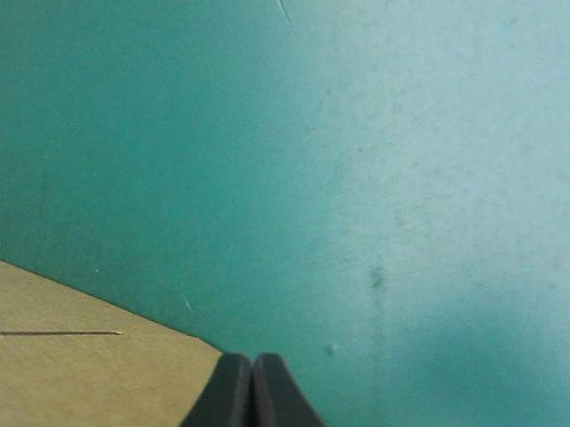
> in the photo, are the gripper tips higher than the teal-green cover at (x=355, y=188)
No.
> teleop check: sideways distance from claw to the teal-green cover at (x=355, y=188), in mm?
Right: 48 millimeters.
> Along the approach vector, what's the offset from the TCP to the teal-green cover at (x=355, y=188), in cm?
14.2 centimeters.
